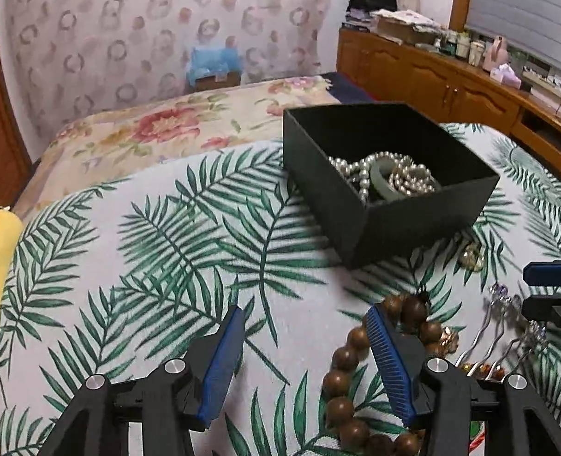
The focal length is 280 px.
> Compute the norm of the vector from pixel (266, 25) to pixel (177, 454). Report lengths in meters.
2.15 meters
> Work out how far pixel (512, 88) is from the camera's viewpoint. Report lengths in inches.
35 inches
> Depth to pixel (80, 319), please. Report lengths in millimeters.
149 millimeters
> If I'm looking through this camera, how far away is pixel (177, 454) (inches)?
2 inches
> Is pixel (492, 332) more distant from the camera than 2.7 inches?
yes
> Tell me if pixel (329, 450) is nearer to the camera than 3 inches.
no
